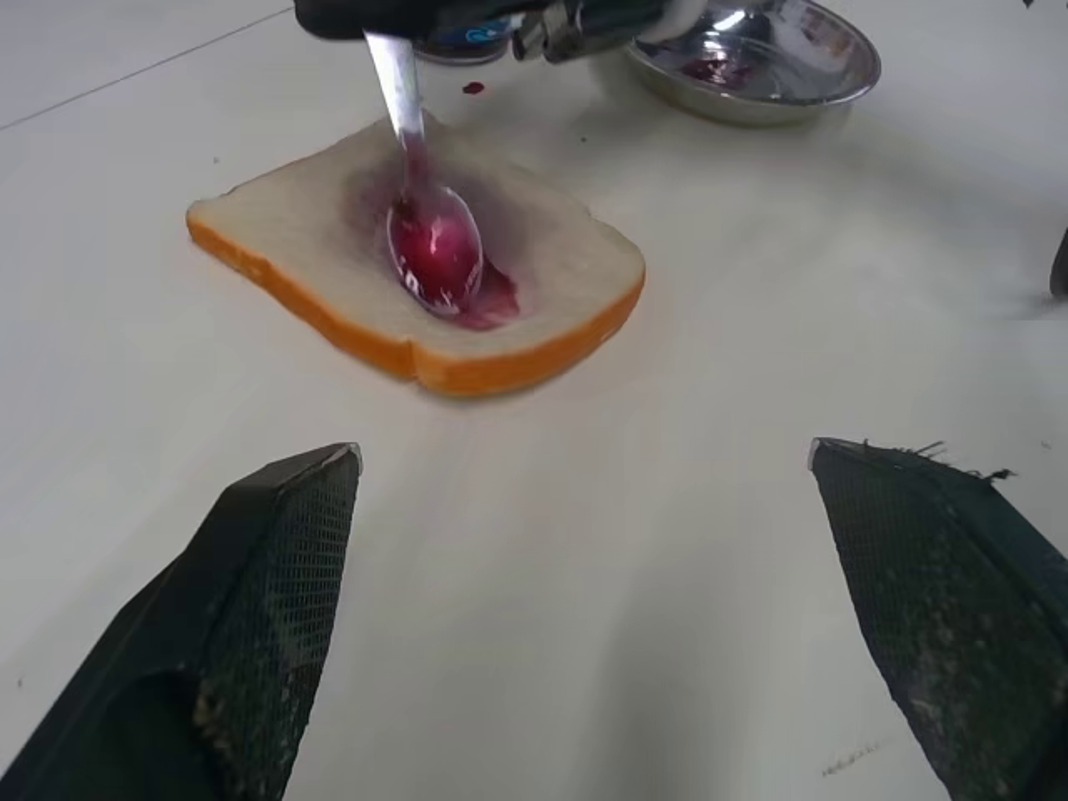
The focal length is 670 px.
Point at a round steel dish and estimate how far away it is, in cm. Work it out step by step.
Location: (761, 62)
Edge pixels: (633, 62), (880, 62)
Apparent size = 880 - 633 = 247 px
Real size ≈ 12.4 cm
Distance from the camera = focal length × real size / apparent size = 670 × 12.4 / 247 = 33.6 cm
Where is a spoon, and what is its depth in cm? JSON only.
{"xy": [431, 232], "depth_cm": 21.4}
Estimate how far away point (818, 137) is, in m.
0.319
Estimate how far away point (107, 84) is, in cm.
27.8
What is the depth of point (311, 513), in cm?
8.1
